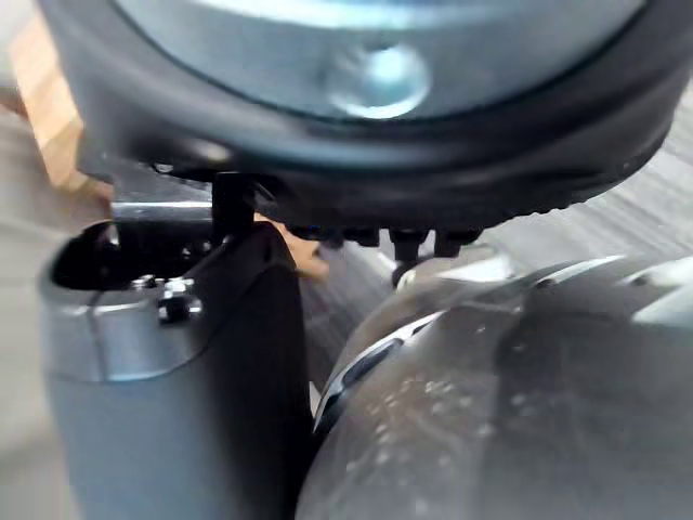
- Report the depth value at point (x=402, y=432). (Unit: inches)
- 2.9 inches
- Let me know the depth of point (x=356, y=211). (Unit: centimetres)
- 7.1 centimetres
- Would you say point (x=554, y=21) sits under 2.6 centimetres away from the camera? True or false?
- false
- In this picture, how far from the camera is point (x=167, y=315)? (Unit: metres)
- 0.047 metres
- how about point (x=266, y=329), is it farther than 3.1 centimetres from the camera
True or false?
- true
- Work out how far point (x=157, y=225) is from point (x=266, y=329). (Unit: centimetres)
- 2.7 centimetres
